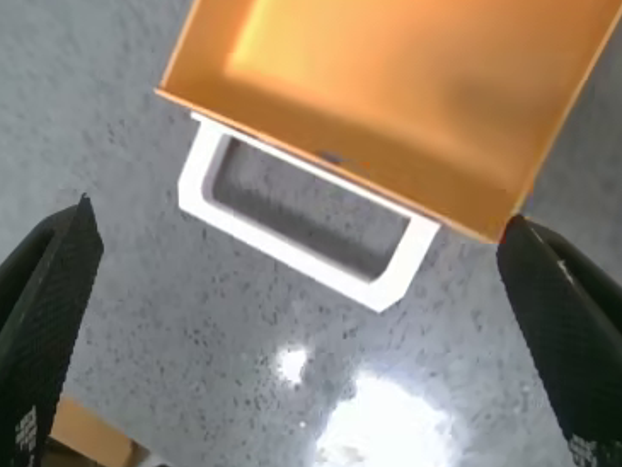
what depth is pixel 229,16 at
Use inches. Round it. 13 inches
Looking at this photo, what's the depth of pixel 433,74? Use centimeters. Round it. 32 centimeters
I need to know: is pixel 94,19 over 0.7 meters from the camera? No
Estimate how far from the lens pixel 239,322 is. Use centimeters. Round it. 36 centimeters
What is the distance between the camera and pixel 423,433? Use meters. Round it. 0.33 meters
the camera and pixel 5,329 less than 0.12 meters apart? Yes
